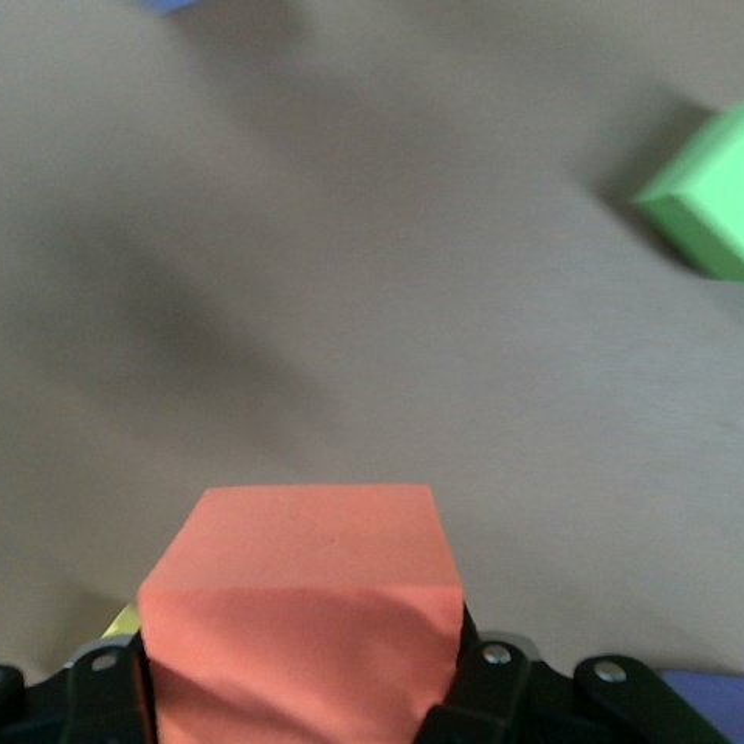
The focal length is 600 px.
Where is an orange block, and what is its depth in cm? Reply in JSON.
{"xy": [301, 605], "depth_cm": 11.1}
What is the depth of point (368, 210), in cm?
32.1
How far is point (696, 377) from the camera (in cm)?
31.9
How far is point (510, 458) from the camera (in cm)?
33.4
